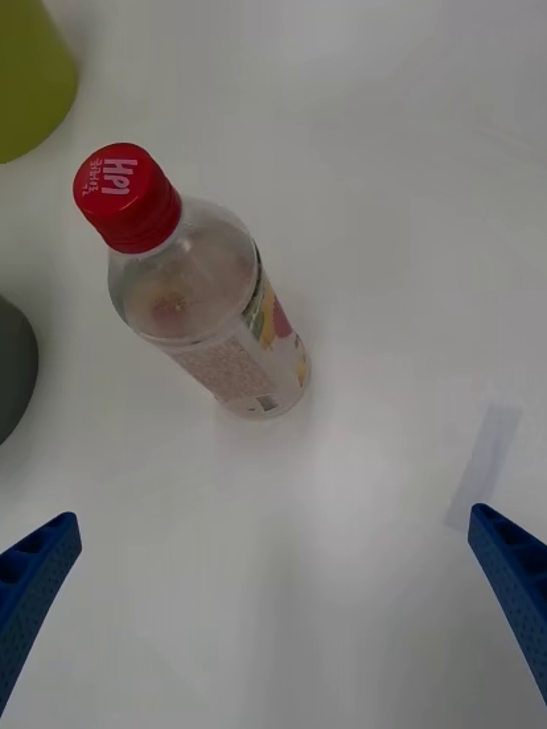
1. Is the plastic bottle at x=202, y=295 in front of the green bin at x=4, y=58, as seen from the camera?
Yes
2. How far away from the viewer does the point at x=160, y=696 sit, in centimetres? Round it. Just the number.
31
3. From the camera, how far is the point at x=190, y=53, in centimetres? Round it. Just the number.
47
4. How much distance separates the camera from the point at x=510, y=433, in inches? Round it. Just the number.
12
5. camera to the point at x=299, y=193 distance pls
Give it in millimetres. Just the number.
402
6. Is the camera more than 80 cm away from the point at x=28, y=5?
No
